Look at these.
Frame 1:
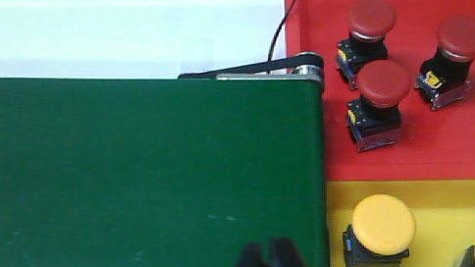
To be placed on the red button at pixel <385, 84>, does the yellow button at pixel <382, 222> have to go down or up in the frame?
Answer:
Up.
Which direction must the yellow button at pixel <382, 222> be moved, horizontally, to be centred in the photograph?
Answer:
Left.
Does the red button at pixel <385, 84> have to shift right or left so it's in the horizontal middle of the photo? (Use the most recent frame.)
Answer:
Left.
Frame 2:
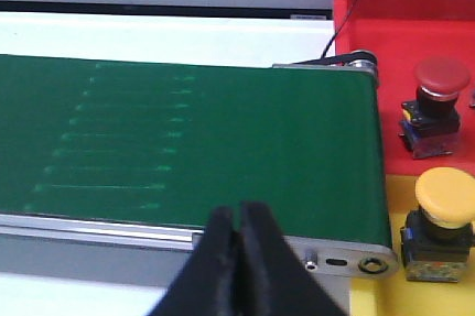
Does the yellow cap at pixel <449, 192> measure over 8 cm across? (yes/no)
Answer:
No.
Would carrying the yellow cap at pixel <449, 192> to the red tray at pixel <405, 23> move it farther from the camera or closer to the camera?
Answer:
Farther.
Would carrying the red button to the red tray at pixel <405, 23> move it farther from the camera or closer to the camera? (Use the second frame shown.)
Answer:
Farther.
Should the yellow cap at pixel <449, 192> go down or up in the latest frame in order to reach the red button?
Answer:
Up.
